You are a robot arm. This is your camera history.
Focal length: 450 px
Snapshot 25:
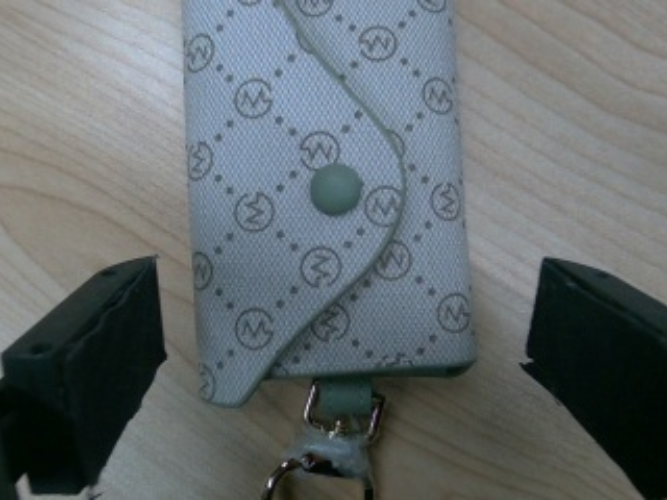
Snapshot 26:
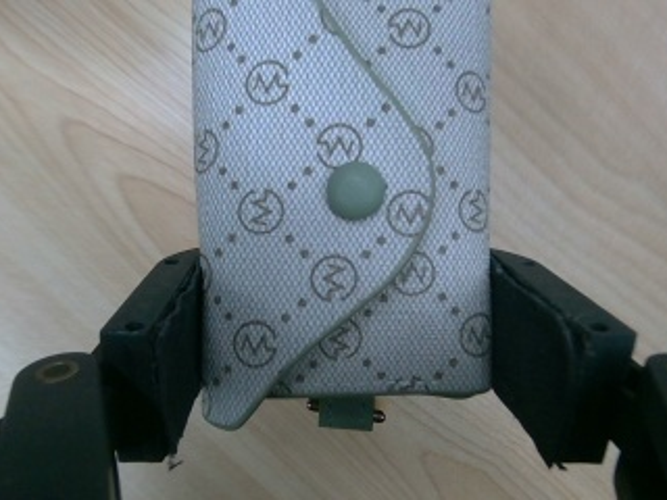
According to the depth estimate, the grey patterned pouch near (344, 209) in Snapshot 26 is 2.9 inches from the camera.
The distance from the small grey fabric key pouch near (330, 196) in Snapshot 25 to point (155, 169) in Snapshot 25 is 2.2 inches.
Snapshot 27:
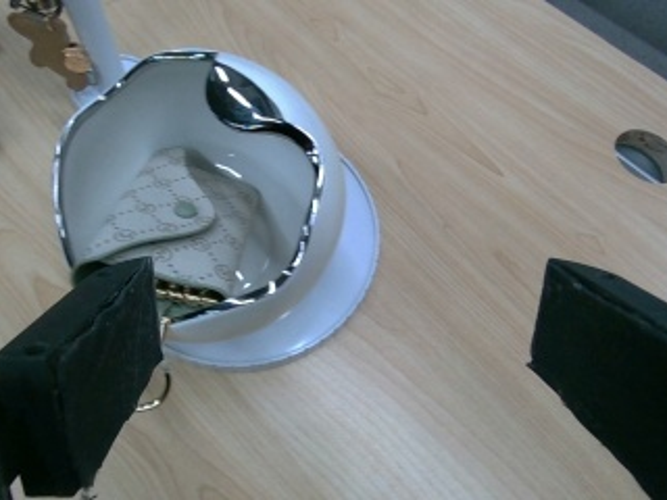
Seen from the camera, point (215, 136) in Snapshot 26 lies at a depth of 3.0 inches.
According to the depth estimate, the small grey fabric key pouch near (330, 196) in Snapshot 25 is 3.7 inches from the camera.
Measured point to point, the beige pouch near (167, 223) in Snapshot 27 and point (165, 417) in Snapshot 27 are 4.3 inches apart.
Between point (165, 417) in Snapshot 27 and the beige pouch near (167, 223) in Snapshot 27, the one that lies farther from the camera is point (165, 417) in Snapshot 27.
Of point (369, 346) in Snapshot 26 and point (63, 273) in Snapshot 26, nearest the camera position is point (369, 346) in Snapshot 26.
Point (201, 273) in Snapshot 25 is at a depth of 3.8 inches.
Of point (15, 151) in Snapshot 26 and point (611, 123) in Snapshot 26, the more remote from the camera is point (611, 123) in Snapshot 26.
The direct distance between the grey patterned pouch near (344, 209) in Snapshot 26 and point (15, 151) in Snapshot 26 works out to 5.6 inches.
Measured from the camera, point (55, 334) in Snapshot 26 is 6.0 inches away.
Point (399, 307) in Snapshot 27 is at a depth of 10.9 inches.
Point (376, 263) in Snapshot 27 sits 10.8 inches from the camera.
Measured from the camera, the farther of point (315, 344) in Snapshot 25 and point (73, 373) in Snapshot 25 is point (315, 344) in Snapshot 25.
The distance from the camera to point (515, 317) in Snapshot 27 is 11.2 inches.
